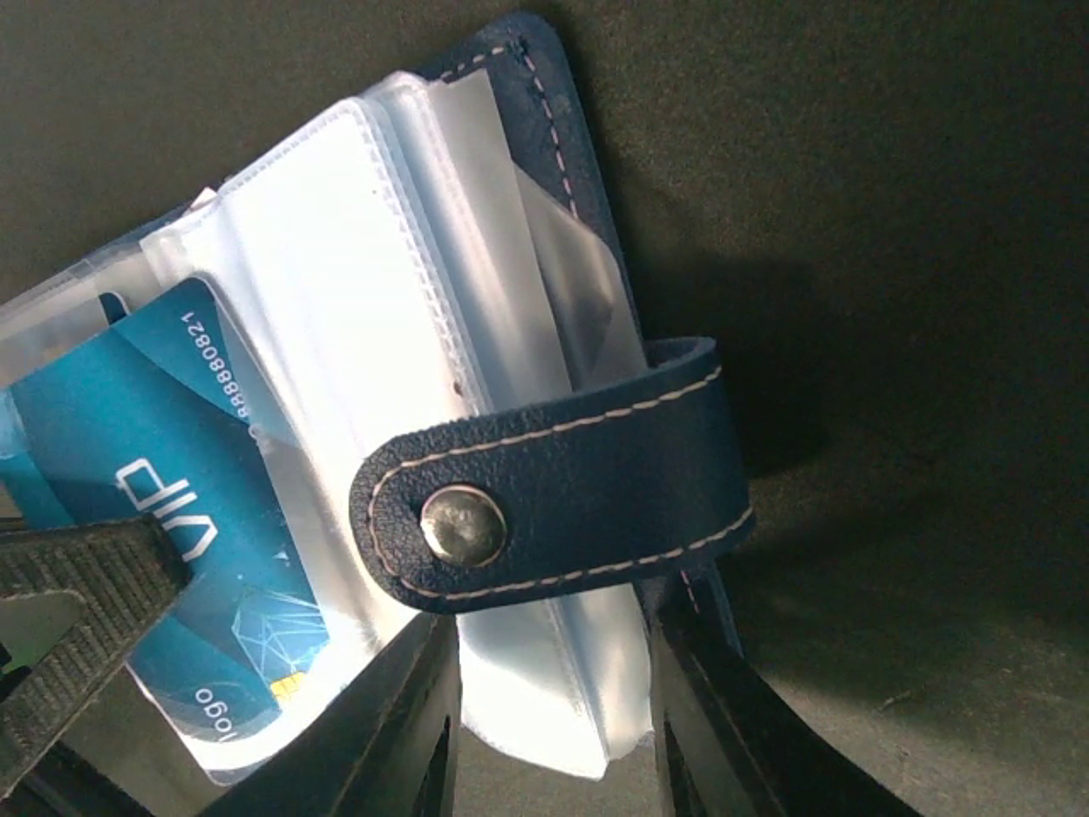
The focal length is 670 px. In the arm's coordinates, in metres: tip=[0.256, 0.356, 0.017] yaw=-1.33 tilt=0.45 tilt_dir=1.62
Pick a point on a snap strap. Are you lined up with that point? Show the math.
Snap strap: pixel (545, 494)
Spot straight below the gripper: (556, 642)
Error right in the image ≈ 0.006 m
Error up in the image ≈ 0.033 m
Image right, in the arm's axes = (cos(yaw), sin(yaw)) = (cos(-1.33), sin(-1.33)) = (0.238, -0.971)
Image up, in the arm's axes = (-sin(yaw), cos(yaw)) = (0.971, 0.238)
Move = error right · image right + error up · image up = 0.006 · (0.238, -0.971) + 0.033 · (0.971, 0.238) = (0.033, 0.002) m
Target = tip + move = (0.256, 0.356) + (0.033, 0.002) = (0.289, 0.358) m
Distance to move = √(0.033² + 0.002²) = 0.033 m
Lined up (within 0.02 m)? 0.033 ≥ 0.02, so no
